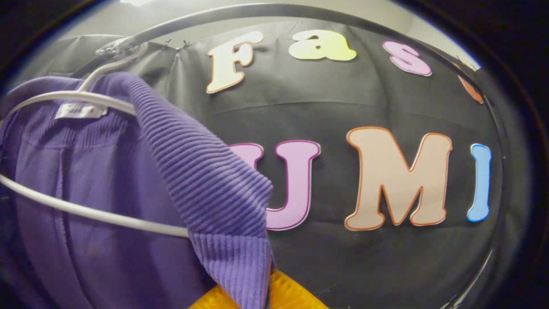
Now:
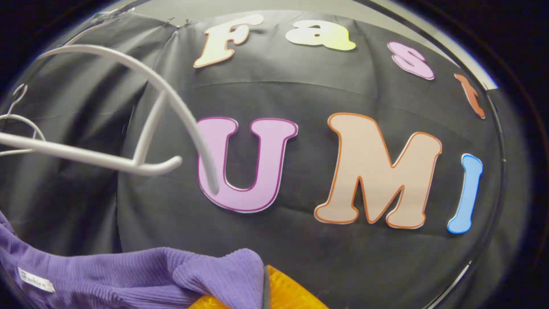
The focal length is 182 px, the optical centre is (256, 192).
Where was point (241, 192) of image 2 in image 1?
[275, 212]
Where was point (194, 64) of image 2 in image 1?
[207, 90]
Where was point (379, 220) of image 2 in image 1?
[404, 221]
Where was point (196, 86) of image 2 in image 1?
[213, 113]
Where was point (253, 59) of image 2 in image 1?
[264, 81]
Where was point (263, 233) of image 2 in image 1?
[300, 247]
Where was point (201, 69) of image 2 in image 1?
[215, 95]
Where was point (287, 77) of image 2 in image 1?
[300, 97]
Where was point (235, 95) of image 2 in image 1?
[255, 119]
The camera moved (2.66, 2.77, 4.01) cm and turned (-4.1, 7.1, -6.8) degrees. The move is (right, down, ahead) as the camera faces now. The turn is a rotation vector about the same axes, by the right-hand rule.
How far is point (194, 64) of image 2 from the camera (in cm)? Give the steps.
In image 1: (207, 90)
Lens distortion: too large to triangulate
Depth by eye: about 49.2 cm
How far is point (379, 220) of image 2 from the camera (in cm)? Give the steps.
In image 1: (404, 221)
Lens distortion: too large to triangulate
Depth by eye: about 39.1 cm
